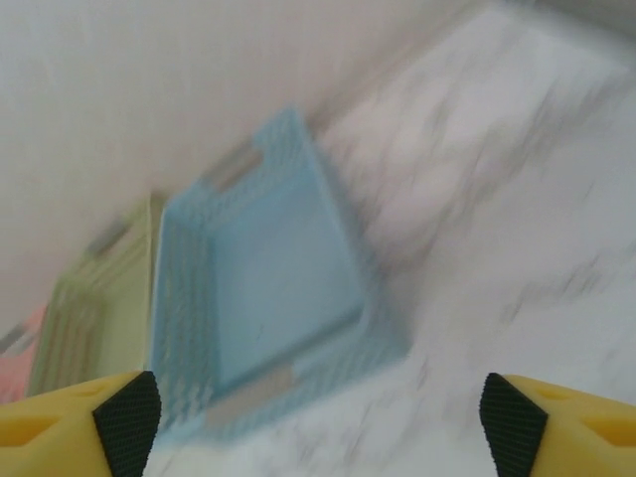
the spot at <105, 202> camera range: 21.7 in
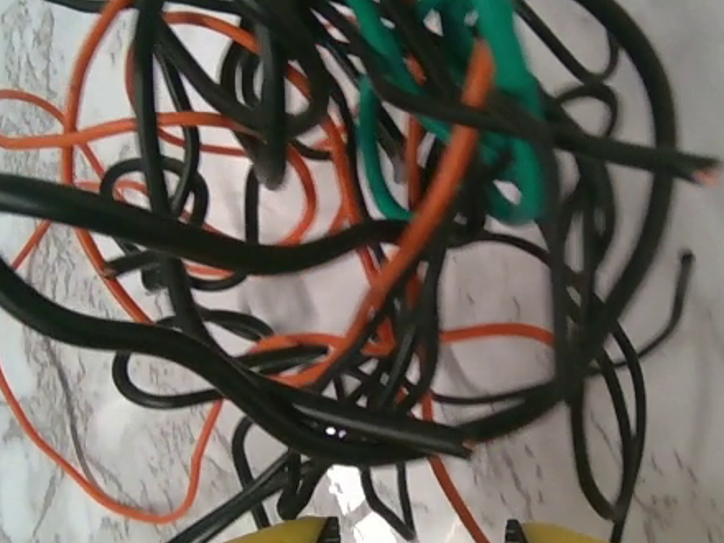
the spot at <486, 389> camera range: 5.0 in
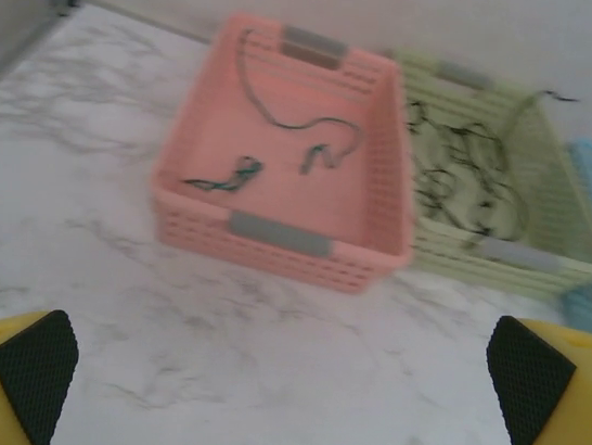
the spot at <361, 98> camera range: 21.0 in
